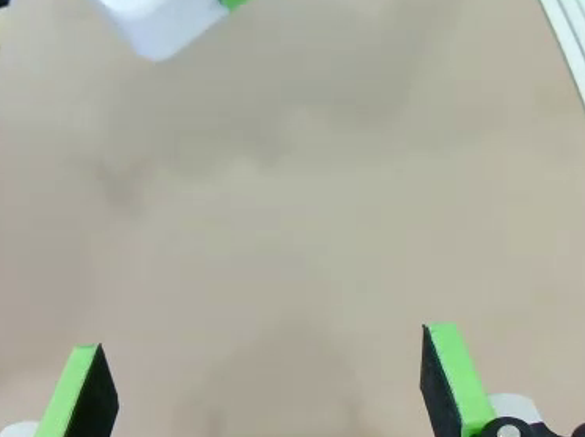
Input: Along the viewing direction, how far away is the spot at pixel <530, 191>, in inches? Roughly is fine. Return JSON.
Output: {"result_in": 18}
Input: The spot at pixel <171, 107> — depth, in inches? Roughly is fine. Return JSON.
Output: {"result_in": 21}
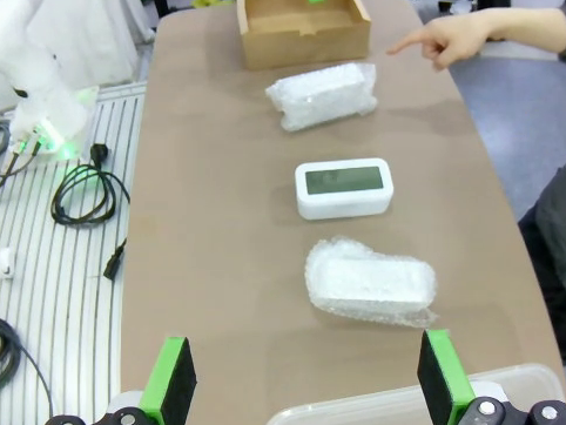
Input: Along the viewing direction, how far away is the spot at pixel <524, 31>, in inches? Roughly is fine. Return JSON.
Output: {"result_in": 22}
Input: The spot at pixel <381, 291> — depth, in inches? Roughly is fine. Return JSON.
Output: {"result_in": 19}
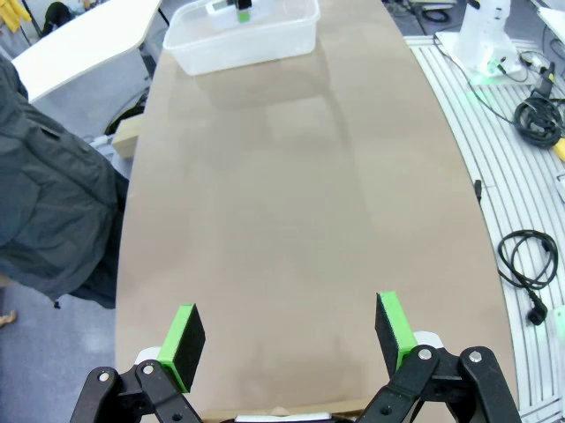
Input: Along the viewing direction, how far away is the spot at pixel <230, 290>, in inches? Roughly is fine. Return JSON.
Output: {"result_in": 18}
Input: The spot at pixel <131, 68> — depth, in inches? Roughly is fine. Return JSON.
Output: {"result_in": 90}
